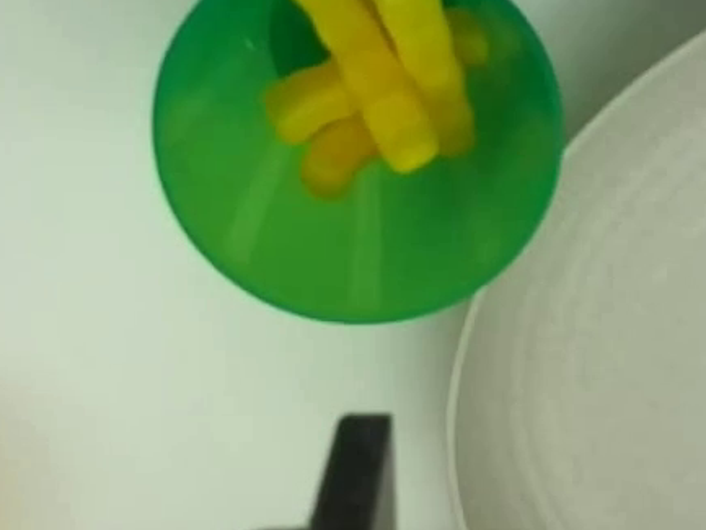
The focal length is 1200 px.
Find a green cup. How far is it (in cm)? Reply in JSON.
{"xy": [377, 255], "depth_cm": 26.4}
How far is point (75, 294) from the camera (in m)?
0.321
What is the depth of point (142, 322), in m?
0.327
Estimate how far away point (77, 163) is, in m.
0.305
